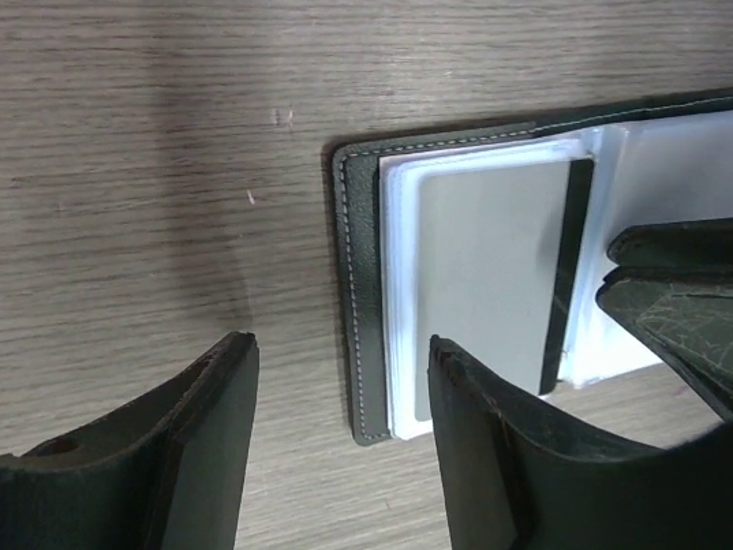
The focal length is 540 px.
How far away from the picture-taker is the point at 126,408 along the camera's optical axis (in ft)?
0.293

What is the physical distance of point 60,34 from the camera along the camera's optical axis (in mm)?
110

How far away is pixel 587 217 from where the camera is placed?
16.7 centimetres

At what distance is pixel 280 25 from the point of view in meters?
0.123

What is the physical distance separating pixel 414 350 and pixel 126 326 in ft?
0.276

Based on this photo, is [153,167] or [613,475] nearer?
[613,475]

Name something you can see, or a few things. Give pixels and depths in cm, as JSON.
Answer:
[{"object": "credit card", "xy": [482, 281], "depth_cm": 16.4}]

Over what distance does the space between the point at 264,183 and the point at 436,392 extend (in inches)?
2.71

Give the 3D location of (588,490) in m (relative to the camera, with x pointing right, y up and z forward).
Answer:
(0.021, -0.021, 0.051)

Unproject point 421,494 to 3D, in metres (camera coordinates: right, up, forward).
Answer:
(0.022, -0.088, 0.214)

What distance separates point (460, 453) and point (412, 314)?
0.195ft

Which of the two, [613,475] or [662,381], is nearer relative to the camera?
[613,475]

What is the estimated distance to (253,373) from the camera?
5.45 inches

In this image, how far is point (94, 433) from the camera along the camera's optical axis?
7.7cm

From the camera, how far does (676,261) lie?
0.165m

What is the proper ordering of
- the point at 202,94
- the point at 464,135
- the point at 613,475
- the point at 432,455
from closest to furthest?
the point at 613,475, the point at 202,94, the point at 464,135, the point at 432,455

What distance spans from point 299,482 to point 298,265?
0.280ft

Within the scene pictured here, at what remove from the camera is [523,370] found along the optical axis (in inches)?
7.33
